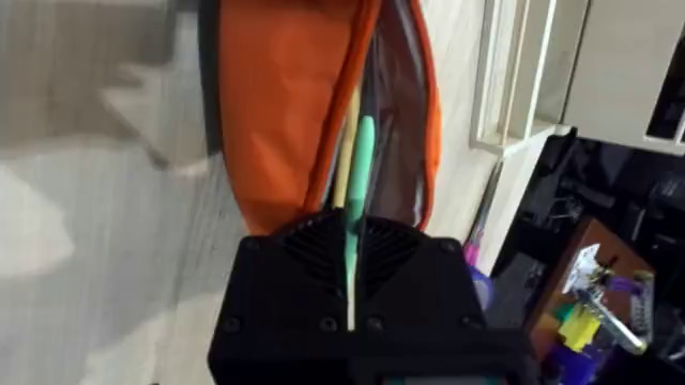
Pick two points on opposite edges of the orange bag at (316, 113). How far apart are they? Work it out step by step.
True size ≈ 13.5 cm
Endpoints: (207, 118), (438, 109)
Apparent size = √((438 - 207)² + (118 - 109)²) = 231 px
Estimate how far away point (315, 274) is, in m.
0.150
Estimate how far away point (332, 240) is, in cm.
17.1
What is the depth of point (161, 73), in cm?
21.0
